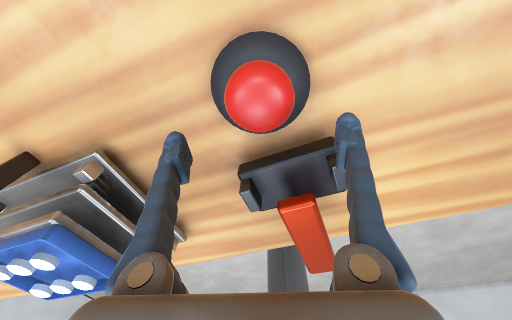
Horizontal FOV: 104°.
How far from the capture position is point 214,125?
260 millimetres

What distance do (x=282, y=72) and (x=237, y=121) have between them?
60 mm

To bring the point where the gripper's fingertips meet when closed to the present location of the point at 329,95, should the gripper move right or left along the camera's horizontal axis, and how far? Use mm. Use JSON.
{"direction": "right", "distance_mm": 82}

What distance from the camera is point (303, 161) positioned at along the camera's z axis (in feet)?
0.789

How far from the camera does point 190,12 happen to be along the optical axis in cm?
19.2

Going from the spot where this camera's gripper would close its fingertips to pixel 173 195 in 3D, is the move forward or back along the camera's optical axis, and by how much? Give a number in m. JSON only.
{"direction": "back", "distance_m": 0.047}

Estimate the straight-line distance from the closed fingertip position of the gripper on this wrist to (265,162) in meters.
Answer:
0.081

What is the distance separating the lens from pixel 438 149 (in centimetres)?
26.9

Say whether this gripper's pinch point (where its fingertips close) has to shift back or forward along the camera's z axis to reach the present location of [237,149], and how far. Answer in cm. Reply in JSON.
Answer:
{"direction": "forward", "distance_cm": 10.5}

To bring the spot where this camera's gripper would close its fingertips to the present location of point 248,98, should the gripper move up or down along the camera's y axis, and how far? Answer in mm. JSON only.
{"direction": "up", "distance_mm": 36}

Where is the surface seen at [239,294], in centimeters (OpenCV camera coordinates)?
(-0.5, 3.7, 5.6)

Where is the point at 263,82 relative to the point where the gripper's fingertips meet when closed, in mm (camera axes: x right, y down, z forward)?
(3, -47, -4)

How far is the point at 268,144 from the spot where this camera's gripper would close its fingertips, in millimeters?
99

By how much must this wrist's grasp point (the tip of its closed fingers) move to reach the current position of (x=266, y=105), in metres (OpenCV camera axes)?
(0.006, -0.031, 0.007)

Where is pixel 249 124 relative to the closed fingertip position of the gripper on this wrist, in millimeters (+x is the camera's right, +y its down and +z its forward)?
(-9, -15, 19)

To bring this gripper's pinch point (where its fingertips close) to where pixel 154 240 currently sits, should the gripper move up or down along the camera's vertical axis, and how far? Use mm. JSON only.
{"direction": "down", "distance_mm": 54}

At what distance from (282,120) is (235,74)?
0.060 metres

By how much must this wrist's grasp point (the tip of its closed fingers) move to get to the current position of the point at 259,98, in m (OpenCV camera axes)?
(0.000, -0.036, 0.003)

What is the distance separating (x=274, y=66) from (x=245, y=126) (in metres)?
0.060

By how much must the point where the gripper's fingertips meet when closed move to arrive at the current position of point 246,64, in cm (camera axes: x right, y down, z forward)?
(-1.1, -6.6, 0.2)
